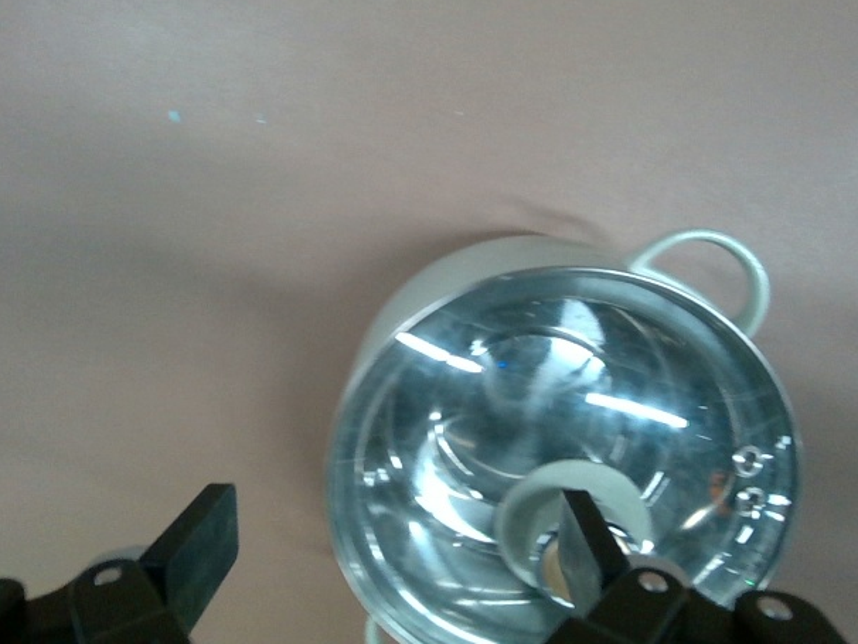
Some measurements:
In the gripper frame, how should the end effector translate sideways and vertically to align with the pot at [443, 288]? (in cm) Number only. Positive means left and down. (-1.5, -6.4)
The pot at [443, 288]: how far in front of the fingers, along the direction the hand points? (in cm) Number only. 11.3
